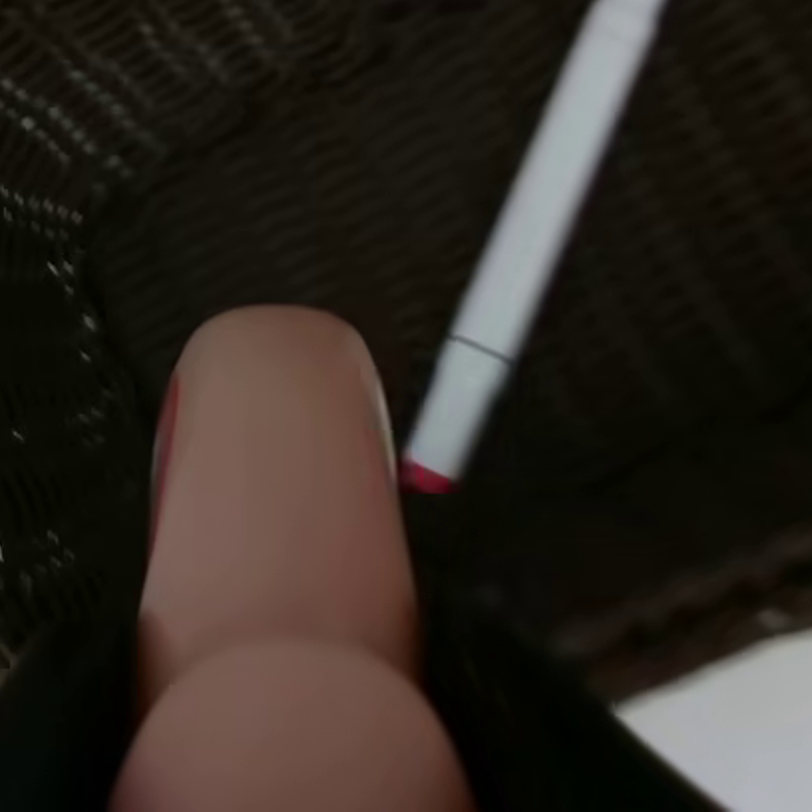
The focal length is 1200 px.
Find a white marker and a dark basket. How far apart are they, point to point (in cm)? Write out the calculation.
White marker: at (602, 66), depth ≈ 29.3 cm
Dark basket: at (128, 100), depth ≈ 31.5 cm
Offset across the image ≈ 11.6 cm
Depth offset = 31.5 - 29.3 = 2.2 cm
Total distance = sqrt(offset across the image^2 + depth offset^2) = sqrt(11.6^2 + 2.2^2) = 11.8 cm
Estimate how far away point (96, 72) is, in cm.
30.3
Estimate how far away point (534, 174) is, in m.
0.293
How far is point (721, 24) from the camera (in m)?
0.302
